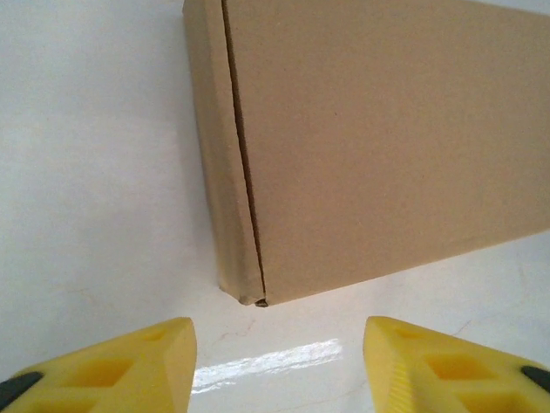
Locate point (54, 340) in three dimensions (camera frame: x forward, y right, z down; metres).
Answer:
(0.160, -0.104, 0.063)

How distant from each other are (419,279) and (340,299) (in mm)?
72

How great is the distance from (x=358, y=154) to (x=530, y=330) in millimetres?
269

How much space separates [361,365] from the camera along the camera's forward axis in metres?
0.231

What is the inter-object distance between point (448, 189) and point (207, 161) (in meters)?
0.139

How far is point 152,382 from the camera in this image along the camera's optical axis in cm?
6.5

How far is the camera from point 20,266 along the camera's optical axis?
0.156 meters

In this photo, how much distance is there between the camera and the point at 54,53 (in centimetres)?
16.8

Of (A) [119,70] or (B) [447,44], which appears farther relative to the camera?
(B) [447,44]

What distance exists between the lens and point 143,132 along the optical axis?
0.598 ft

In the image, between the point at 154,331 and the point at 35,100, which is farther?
the point at 35,100

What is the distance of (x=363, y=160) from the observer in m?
0.175

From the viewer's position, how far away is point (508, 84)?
0.233 m

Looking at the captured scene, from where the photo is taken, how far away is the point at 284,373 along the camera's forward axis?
20.7 cm

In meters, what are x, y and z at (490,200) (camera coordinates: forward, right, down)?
(0.214, 0.135, -0.004)

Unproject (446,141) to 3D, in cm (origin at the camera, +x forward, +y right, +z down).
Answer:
(20.5, 10.3, -3.9)

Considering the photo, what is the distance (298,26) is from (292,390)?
0.204m

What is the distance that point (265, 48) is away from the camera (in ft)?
0.516

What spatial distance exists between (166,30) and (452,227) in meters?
0.198

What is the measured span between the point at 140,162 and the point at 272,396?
6.09 inches

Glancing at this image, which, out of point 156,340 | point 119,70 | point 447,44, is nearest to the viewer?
point 156,340

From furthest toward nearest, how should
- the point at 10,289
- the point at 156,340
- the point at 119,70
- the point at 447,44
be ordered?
1. the point at 447,44
2. the point at 119,70
3. the point at 10,289
4. the point at 156,340
